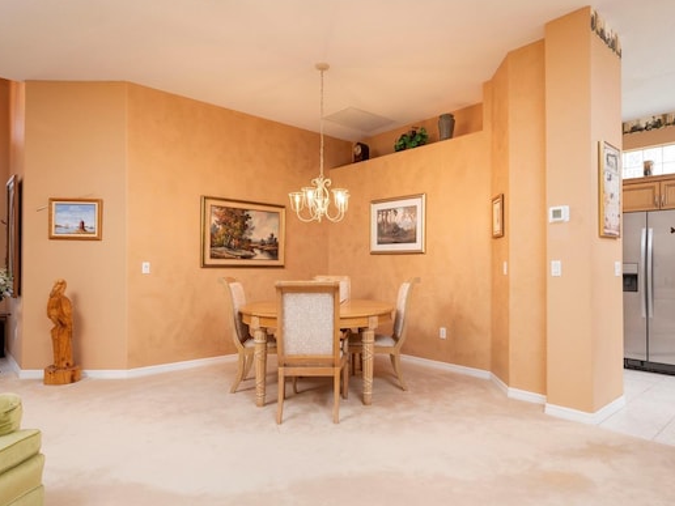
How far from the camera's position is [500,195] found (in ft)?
12.2

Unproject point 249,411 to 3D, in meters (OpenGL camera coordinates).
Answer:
(-0.65, -1.17, -3.12)

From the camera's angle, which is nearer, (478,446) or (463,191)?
(478,446)

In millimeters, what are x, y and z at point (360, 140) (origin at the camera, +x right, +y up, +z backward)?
(335, 1599, -6038)

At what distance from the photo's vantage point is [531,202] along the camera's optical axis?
3279 millimetres

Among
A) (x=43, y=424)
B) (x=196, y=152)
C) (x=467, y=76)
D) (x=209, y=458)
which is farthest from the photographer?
(x=196, y=152)

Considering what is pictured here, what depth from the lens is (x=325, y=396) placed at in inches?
136

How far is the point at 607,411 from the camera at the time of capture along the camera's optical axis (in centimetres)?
292

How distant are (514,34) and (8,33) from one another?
154 inches

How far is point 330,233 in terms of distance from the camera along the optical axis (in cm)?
584

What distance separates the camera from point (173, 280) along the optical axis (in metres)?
4.55

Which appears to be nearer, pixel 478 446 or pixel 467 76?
pixel 478 446

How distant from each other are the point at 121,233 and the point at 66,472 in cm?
253

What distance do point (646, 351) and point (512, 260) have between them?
85.2 inches

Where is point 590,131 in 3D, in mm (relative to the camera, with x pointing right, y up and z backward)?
(1747, 838, -2834)

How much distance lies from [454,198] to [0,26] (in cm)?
408

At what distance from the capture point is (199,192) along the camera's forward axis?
15.6 ft

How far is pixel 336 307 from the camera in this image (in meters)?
2.90

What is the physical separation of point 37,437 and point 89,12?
286cm

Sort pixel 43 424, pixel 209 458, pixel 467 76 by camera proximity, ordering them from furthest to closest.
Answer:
pixel 467 76
pixel 43 424
pixel 209 458

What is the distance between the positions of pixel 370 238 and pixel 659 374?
11.2ft

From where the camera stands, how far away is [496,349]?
3827 mm

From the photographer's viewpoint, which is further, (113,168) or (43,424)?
(113,168)
